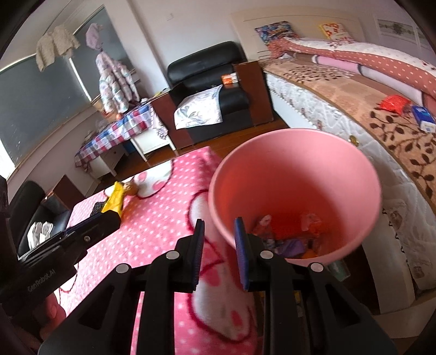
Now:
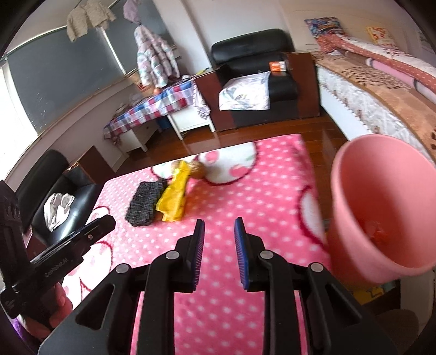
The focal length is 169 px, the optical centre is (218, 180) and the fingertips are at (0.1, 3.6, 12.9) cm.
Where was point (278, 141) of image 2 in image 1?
[189, 156]
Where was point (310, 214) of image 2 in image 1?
[196, 213]
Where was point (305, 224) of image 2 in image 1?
[190, 220]
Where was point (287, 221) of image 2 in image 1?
[180, 220]
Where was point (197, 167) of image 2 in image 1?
[129, 186]
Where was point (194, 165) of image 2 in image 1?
[127, 184]
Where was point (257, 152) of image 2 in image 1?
[173, 167]
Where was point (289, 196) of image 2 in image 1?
[185, 200]
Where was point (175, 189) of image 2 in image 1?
[111, 204]
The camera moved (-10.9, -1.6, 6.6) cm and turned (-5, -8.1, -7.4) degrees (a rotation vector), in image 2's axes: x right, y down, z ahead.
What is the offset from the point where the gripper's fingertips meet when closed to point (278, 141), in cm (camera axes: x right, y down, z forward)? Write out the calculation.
Same point in image 1: (189, 156)
Lens distortion: too large to triangulate
Estimated depth ~ 28.3 cm
Right of the camera ~ 10.7 cm
Down from the camera ~ -6.9 cm
From the fingertips = (right, down, depth) - fingertips = (10.7, -6.9, 28.3) - (0.1, 3.6, 12.9) = (10.6, -10.5, 15.4) cm
Between the fingers? no
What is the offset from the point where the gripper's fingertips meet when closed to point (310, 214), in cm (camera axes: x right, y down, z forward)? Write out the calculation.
Same point in image 1: (196, 213)
Lens distortion: too large to triangulate
Estimated depth ~ 17.2 cm
Right of the camera ~ 10.7 cm
Down from the camera ~ 4.0 cm
From the fingertips = (right, down, depth) - fingertips = (10.7, 4.0, 17.2) - (0.1, 3.6, 12.9) = (10.6, 0.4, 4.3) cm
Between the fingers? no
